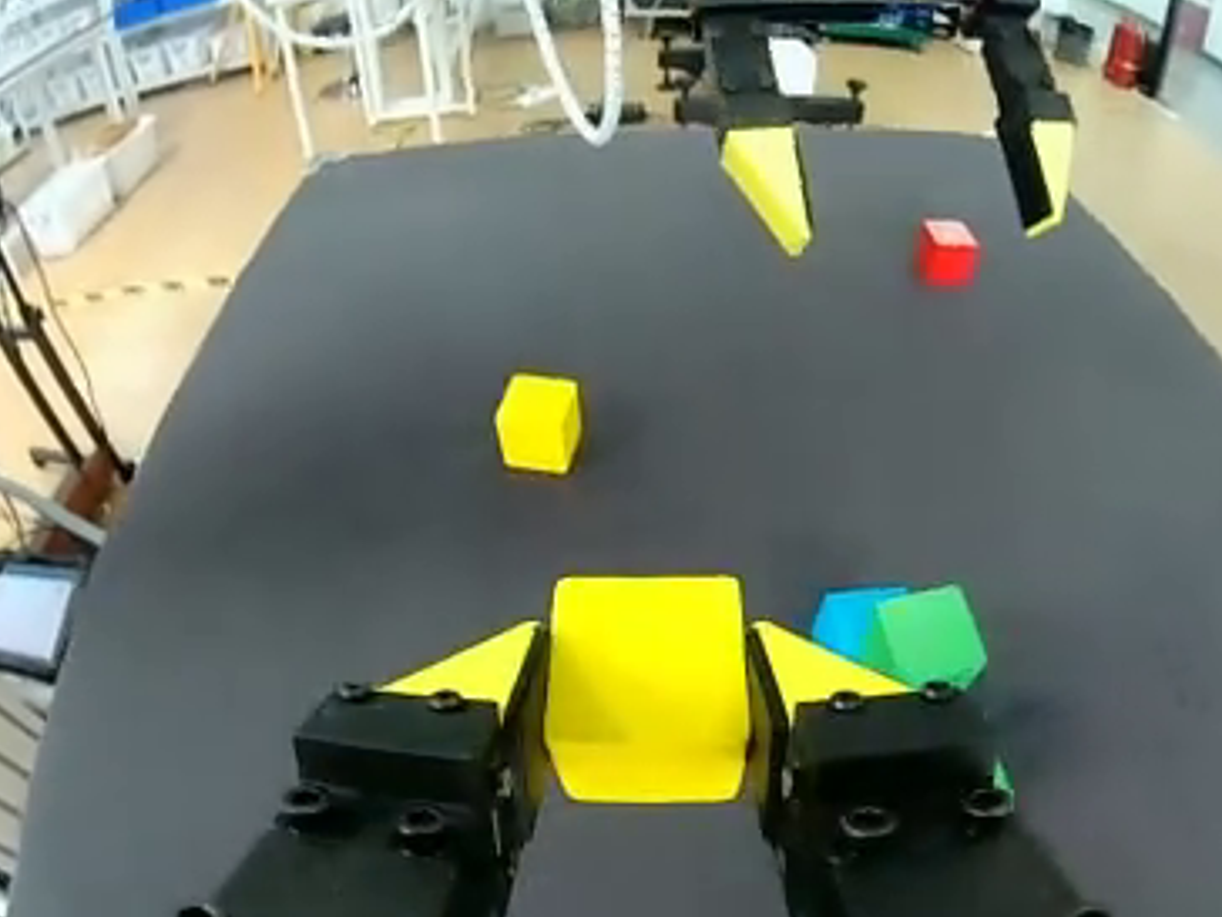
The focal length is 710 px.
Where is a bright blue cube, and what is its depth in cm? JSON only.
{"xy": [840, 626], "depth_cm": 22.9}
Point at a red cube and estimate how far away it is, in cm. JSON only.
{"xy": [945, 263], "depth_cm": 43.0}
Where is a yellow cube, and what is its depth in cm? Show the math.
Pixel: (535, 418)
Edge pixels: (538, 377), (538, 471)
Apparent size = 471 - 377 = 94 px
True size: about 4.2 cm
Depth = focal length * true size / apparent size = 710 * 4.2 / 94 = 31.7 cm
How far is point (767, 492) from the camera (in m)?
0.31
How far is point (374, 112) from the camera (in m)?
2.61
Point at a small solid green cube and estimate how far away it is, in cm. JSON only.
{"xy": [924, 636], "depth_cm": 19.3}
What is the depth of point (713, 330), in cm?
39.7
